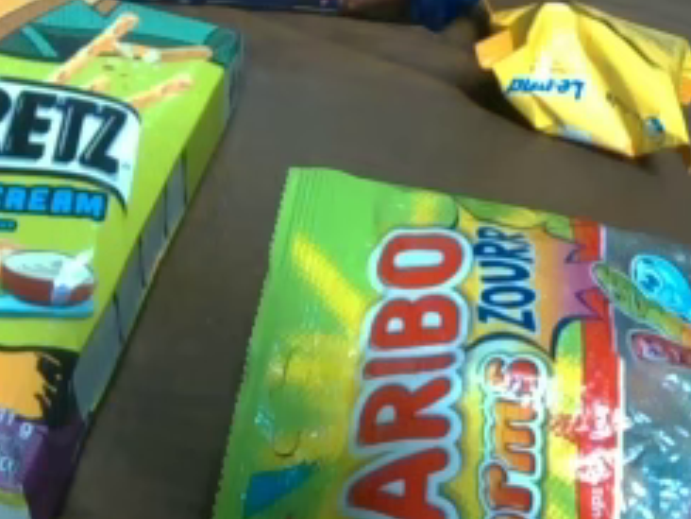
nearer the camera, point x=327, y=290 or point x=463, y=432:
Point x=463, y=432.
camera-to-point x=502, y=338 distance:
0.220 m.
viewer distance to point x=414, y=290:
0.237 m.
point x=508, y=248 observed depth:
0.241 m.
